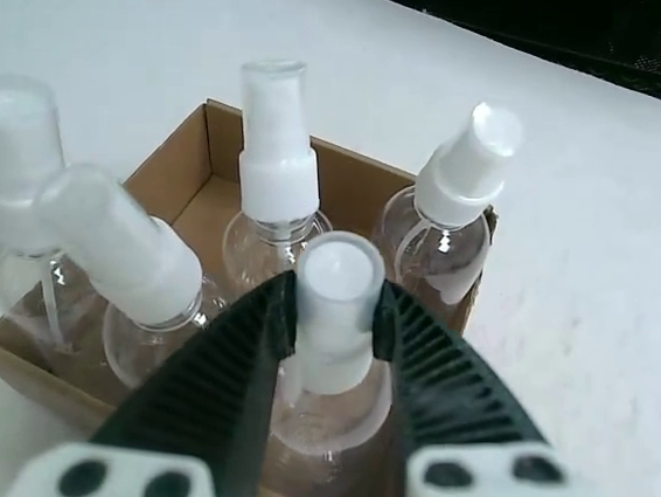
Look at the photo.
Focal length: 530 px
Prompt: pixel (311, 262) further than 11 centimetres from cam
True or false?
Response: true

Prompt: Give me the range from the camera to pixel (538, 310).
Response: 29.2 centimetres

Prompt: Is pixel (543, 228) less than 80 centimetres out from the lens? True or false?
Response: true

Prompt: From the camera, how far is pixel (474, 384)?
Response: 10.1 centimetres

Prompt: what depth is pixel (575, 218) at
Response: 33.5 centimetres

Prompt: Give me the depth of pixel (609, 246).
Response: 32.4 centimetres

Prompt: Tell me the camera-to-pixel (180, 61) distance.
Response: 39.2 centimetres

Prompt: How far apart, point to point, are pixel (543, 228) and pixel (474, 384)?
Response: 25.2 centimetres

